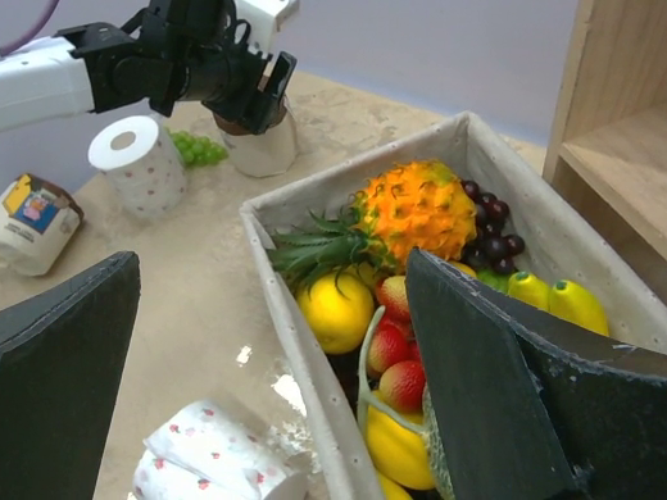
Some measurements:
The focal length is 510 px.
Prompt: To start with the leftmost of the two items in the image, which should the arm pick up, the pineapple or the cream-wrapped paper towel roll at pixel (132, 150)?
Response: the cream-wrapped paper towel roll

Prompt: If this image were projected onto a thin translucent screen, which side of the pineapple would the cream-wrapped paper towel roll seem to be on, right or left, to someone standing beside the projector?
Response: left

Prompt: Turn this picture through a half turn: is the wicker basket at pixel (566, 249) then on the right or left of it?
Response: left

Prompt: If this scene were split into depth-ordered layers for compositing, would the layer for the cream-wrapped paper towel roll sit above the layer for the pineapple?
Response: no

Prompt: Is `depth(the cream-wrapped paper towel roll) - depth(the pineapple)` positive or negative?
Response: positive

